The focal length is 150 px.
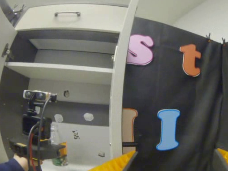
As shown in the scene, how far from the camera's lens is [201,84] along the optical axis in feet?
2.73

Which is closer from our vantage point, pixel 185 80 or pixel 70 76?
pixel 70 76

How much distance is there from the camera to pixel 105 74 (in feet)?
1.66

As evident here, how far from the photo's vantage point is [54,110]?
715mm

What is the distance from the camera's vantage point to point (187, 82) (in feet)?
2.73

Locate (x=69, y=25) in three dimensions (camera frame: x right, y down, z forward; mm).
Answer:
(-197, -250, 497)

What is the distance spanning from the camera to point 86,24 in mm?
501

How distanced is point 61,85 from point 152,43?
2.034 feet

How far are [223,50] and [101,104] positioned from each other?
1.04 metres

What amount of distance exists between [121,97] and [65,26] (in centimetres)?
45.0

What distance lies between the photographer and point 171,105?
31.49 inches

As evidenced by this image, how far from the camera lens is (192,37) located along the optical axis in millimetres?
919

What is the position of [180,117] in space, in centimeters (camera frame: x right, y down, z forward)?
(39.8, 22.7, 78.8)

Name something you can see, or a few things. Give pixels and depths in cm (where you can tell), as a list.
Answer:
- bottle (60, 161)
- handle (67, 13): 51.1 cm

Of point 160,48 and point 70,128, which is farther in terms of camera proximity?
point 160,48

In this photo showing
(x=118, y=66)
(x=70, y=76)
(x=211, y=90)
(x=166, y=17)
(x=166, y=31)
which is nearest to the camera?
(x=118, y=66)

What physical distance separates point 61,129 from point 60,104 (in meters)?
0.15

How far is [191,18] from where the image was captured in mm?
1773
